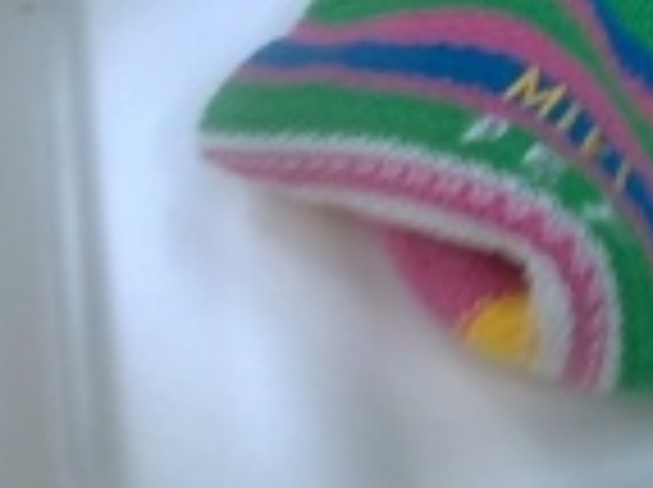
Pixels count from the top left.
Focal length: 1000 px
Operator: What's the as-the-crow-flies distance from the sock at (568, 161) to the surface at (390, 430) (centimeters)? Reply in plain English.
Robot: Somewhere around 8.0 centimeters.
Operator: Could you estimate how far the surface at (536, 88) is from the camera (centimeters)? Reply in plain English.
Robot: It's about 20.9 centimeters away.
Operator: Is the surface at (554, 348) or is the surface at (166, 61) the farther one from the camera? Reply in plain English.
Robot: The surface at (166, 61) is more distant.
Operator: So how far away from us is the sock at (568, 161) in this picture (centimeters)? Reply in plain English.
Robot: It's 20.1 centimeters away.
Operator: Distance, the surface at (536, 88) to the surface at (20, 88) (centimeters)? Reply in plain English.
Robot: About 13.8 centimeters.
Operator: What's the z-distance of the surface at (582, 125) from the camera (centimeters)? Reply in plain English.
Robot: 20.9 centimeters.
